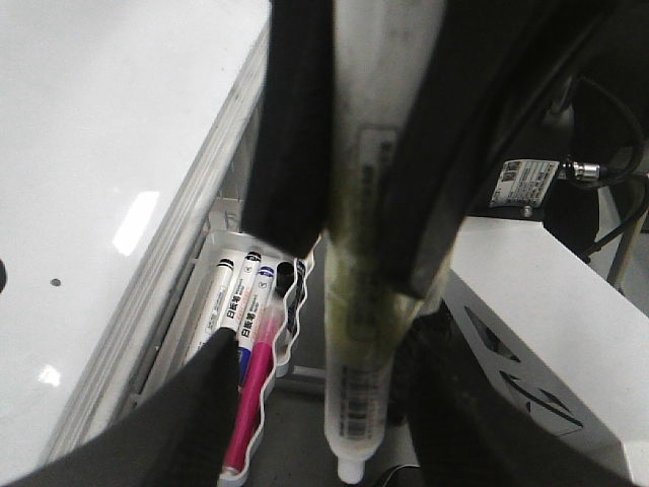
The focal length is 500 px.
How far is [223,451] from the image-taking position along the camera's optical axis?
0.340ft

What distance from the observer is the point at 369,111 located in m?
0.078

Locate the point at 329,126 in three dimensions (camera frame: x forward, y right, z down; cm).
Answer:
(8.2, 0.1, -1.6)

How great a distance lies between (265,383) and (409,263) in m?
0.309

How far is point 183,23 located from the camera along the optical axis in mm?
333

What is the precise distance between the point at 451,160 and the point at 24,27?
25.5 centimetres

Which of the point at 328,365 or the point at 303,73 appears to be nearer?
the point at 303,73

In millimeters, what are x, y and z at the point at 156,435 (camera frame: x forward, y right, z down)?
(71, -24, 30)

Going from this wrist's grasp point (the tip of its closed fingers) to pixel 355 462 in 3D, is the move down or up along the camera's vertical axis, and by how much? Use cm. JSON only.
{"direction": "down", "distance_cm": 2.7}

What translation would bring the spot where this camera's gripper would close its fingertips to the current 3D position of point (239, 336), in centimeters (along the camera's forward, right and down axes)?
(27.6, -6.6, 5.6)

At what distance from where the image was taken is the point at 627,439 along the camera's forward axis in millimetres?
371

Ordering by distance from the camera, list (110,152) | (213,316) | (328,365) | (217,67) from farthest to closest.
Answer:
1. (213,316)
2. (217,67)
3. (110,152)
4. (328,365)

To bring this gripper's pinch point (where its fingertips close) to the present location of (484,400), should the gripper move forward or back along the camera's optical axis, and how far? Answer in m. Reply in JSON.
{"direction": "back", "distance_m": 0.033}

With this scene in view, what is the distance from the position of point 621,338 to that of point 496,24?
387 millimetres

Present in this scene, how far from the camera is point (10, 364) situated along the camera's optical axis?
184 mm

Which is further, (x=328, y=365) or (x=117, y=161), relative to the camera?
(x=117, y=161)

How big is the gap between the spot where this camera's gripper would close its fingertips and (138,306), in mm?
137

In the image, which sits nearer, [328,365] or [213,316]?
[328,365]

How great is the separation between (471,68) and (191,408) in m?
0.067

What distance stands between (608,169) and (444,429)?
0.375 metres

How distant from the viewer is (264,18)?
403 mm

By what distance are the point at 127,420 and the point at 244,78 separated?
30.4cm

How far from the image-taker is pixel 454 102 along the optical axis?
0.075 metres

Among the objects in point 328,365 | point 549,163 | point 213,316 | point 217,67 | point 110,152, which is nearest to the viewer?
point 328,365

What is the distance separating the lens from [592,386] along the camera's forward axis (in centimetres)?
37.7

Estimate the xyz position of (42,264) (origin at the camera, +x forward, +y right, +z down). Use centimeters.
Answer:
(20.7, -11.6, 1.7)

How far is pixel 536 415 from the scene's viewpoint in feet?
1.442
